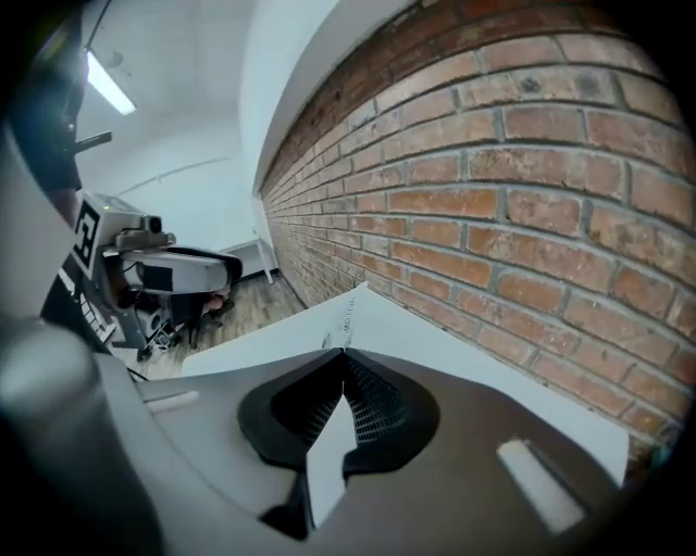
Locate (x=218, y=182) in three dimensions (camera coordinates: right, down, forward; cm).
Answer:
(-197.6, -137.7, 193.7)

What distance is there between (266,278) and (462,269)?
295.9 centimetres

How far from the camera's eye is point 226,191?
204.8 cm

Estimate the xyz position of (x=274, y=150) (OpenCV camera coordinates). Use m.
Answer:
(-0.445, -0.755, 0.822)

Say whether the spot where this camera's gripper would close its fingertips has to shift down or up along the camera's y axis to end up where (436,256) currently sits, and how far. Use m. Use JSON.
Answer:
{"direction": "up", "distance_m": 0.085}

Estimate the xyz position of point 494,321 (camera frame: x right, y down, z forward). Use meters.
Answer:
(0.269, 0.091, 0.232)

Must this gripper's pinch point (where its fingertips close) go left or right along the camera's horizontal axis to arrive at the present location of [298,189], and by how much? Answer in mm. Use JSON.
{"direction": "left", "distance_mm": 260}

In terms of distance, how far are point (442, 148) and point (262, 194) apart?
2.532 meters

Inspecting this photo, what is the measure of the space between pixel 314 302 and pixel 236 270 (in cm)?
119.8

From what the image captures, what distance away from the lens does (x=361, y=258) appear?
54.0cm

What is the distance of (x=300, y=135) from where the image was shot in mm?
608

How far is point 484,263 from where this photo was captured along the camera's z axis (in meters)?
0.228

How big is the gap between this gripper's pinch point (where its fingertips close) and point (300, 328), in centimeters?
33.3

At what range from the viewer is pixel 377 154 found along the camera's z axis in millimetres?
335

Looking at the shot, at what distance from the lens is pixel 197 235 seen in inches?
77.20

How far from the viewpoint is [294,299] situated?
2.110m

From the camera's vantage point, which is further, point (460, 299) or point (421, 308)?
point (421, 308)

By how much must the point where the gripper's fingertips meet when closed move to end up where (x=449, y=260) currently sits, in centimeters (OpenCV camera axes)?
(20.5, -7.7, 17.8)

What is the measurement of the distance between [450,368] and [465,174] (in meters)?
0.341

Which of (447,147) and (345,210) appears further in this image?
(345,210)

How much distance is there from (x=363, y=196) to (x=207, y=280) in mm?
422

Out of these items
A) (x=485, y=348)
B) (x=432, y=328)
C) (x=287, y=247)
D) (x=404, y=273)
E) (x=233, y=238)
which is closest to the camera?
(x=485, y=348)

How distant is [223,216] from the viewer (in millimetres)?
2123

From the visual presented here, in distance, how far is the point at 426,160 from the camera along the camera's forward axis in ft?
0.817

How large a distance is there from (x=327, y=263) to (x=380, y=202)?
466 mm

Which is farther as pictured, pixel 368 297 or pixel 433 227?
pixel 368 297

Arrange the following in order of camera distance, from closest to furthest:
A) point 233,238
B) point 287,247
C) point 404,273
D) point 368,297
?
point 404,273 → point 368,297 → point 287,247 → point 233,238
